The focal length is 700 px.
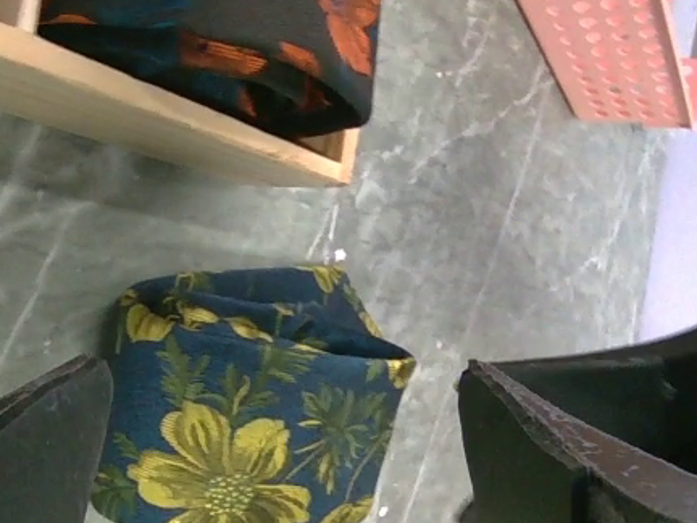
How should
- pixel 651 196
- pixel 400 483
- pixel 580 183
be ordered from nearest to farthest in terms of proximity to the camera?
pixel 400 483, pixel 580 183, pixel 651 196

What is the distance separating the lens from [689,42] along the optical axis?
530mm

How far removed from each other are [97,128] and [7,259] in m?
0.043

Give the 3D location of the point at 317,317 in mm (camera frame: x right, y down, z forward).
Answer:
(-12, 21, 261)

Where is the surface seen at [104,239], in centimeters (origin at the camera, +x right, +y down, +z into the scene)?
(-7.4, -0.7, 20.6)

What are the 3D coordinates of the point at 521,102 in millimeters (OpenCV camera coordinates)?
(111, -102, 459)

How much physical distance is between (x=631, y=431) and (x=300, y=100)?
0.167 meters

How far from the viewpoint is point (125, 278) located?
21.4 centimetres

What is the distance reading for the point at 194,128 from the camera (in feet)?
0.552

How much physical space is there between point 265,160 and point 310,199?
92 mm

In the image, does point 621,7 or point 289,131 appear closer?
point 289,131

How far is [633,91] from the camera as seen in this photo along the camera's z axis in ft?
1.578

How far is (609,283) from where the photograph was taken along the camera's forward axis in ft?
2.183

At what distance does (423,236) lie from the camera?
36.5cm

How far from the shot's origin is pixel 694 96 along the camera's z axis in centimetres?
51.2

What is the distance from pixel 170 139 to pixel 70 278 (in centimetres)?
5.2

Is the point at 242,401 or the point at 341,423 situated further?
the point at 341,423

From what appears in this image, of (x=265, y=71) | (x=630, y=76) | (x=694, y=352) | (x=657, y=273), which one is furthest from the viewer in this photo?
(x=657, y=273)

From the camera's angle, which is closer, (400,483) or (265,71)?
(265,71)

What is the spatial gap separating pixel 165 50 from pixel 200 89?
2.7cm

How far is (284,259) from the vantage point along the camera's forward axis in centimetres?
27.7

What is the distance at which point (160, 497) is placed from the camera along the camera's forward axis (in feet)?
0.581

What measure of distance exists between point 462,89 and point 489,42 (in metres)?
0.046
